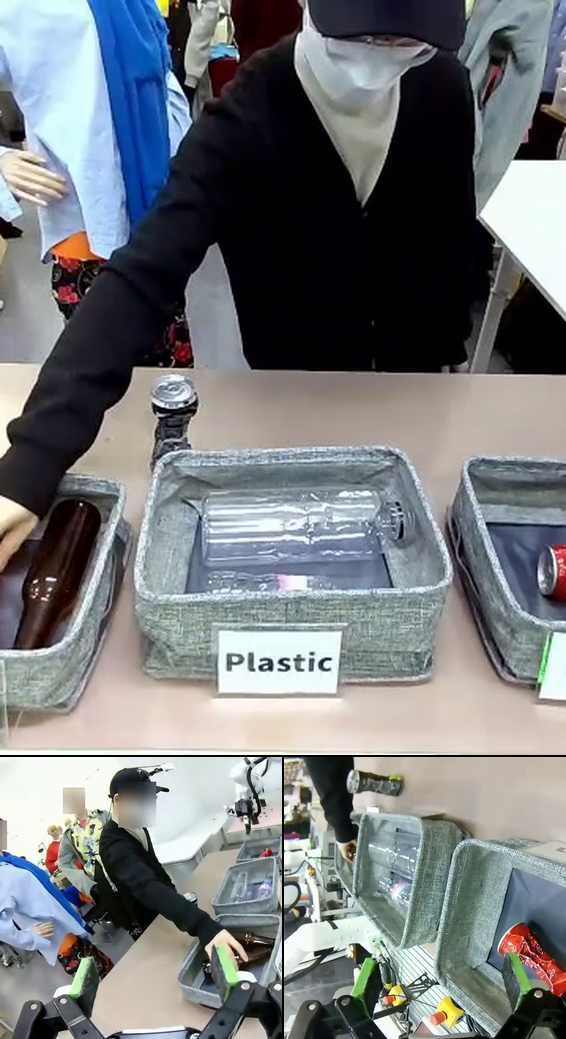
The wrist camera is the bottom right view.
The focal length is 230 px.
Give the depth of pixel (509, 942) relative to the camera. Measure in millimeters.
262 millimeters.
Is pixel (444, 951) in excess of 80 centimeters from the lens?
Nope.
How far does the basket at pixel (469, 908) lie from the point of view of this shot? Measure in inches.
The depth is 13 inches.
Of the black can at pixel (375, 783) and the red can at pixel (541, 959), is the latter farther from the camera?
Nope.
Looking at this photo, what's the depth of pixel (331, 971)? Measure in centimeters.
I'd estimate 356 centimeters.
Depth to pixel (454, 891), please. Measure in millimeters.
Looks like 294 millimeters.
